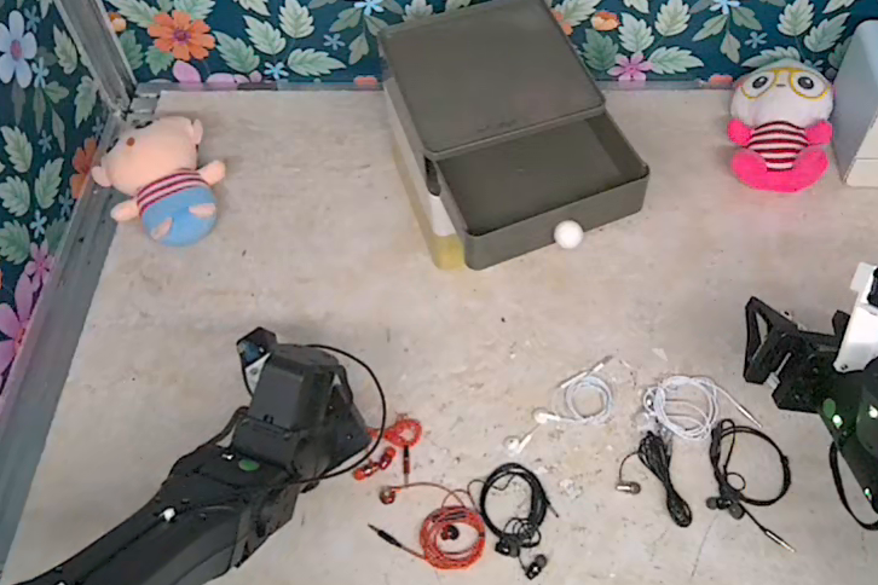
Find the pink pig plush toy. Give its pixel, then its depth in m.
(152, 160), 1.057 m
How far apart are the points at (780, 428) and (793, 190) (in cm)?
30.1
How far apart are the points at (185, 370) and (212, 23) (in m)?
0.47
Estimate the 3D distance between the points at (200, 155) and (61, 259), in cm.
22.3
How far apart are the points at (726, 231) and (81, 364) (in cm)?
75.2
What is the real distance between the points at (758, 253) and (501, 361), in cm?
34.2
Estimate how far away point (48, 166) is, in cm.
110.5
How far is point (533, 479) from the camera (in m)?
0.88
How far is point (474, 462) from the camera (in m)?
0.90
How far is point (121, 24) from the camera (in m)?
1.19
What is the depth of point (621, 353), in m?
0.97
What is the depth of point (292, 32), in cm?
119.3
